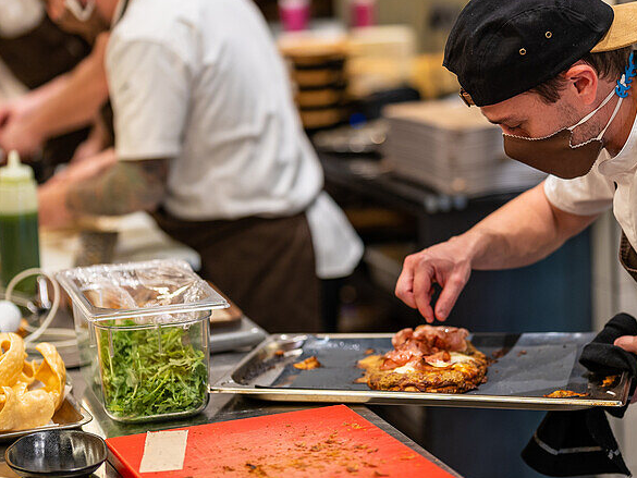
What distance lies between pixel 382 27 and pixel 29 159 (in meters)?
3.81

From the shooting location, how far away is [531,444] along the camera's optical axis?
6.70 ft

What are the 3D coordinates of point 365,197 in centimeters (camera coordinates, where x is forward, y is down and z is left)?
(450, -15, -17)

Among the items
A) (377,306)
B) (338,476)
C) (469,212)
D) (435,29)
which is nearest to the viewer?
(338,476)

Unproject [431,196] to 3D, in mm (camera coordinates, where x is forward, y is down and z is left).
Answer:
(3774, -133, -354)

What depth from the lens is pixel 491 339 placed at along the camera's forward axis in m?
2.21

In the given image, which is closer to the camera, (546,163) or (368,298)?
(546,163)

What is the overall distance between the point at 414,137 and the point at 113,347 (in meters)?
2.20

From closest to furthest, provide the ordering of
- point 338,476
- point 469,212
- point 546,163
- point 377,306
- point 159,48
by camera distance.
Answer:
point 338,476 → point 546,163 → point 159,48 → point 469,212 → point 377,306

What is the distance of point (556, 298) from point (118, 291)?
1.96 meters

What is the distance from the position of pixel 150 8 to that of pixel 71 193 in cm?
57

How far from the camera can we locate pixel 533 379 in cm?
198

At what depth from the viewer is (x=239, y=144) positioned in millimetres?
3503

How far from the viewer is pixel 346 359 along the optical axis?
2161 millimetres

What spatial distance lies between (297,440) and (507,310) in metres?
2.08

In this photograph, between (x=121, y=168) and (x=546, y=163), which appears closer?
(x=546, y=163)

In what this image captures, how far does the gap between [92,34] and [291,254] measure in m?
0.85

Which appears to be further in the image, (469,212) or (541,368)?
(469,212)

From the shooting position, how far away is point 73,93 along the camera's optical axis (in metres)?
3.97

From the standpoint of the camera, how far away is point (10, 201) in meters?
2.76

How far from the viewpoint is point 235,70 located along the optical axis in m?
3.39

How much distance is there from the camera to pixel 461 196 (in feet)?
12.3

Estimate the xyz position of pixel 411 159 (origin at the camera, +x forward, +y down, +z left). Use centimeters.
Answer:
(400, -26, -31)
